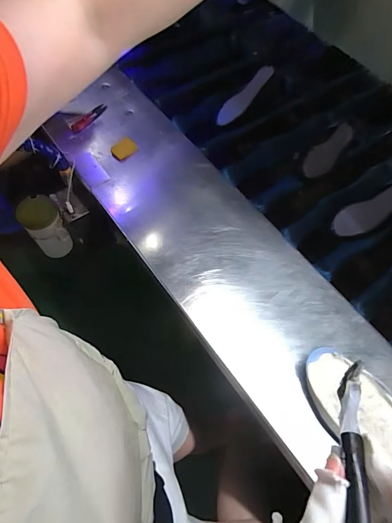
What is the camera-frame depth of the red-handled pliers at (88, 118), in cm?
77.1
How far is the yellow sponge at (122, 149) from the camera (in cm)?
73.3
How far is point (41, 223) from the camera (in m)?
0.709
